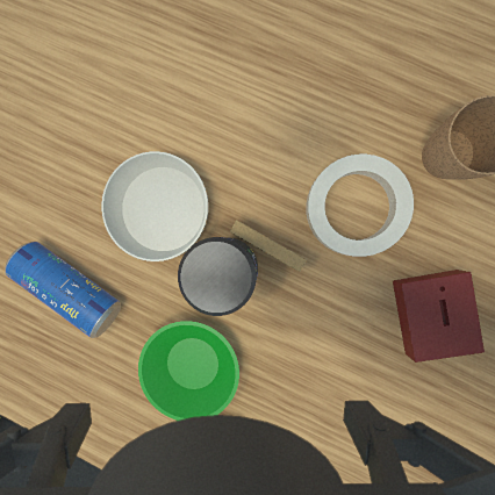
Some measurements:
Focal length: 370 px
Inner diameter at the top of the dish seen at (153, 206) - 118 mm
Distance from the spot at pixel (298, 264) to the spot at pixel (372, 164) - 139 mm
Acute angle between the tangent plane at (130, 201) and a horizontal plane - 0 deg
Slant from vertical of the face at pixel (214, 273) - 90 deg
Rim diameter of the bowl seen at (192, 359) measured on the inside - 110 mm
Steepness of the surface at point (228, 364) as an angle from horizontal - 50 deg
